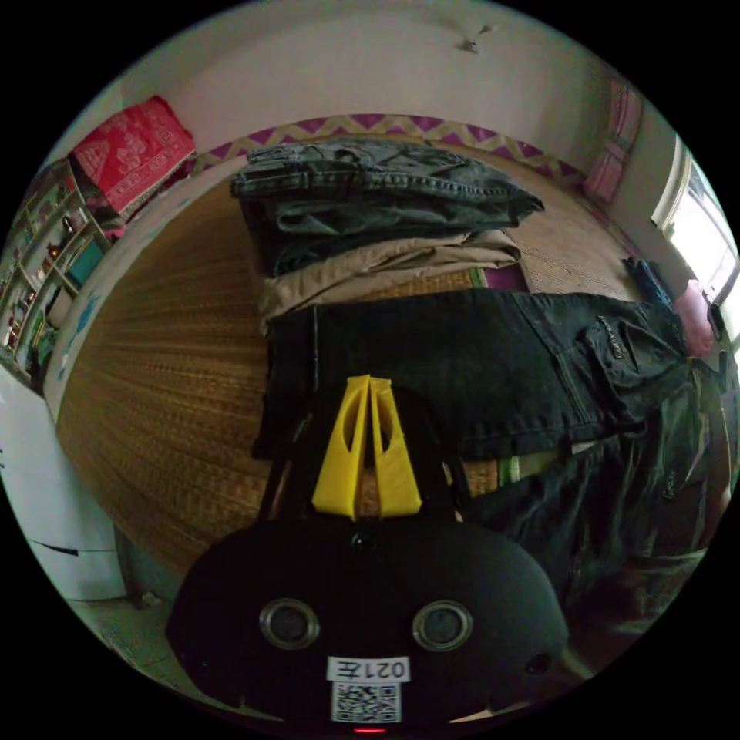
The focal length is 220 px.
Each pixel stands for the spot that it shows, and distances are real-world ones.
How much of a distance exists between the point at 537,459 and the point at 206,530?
1.073ft

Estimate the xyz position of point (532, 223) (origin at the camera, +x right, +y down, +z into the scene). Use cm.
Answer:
(39.2, -37.7, 37.3)

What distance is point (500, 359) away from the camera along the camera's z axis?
0.665 feet

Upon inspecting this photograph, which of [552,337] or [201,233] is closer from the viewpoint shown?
[552,337]

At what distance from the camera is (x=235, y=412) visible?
187 millimetres

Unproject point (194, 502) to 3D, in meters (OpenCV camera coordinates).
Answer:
(-0.176, 0.124, 0.148)

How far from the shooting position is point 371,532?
0.049 meters

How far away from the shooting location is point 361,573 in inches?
1.53

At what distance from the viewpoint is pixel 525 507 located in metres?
0.139

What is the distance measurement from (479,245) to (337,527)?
34.8 cm

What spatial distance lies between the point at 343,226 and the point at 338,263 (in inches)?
1.57

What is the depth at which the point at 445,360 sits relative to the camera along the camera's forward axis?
20.1 centimetres

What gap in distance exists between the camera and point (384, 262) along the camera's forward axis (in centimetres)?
23.3

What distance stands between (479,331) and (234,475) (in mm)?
281

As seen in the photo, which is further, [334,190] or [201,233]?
[201,233]

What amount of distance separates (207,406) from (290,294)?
14.6 centimetres

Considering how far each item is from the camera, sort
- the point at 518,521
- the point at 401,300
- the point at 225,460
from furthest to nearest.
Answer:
the point at 401,300
the point at 225,460
the point at 518,521

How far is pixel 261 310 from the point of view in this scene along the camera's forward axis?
20.6 cm

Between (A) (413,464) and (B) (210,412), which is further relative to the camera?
(B) (210,412)

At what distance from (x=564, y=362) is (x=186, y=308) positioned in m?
0.540

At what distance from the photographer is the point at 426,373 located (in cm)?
19.5

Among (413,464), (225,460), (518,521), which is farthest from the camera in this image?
(225,460)

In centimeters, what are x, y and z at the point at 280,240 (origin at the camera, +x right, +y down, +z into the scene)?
(-9.7, -14.1, 19.0)
